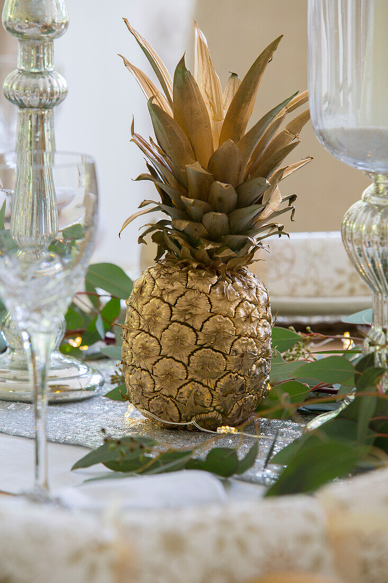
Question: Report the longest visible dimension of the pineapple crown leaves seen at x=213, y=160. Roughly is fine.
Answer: I'd guess 7 in.

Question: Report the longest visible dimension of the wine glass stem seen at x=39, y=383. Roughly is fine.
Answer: I'd guess 4 in.

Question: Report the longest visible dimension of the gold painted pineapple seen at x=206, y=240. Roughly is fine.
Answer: I'd guess 12 in.

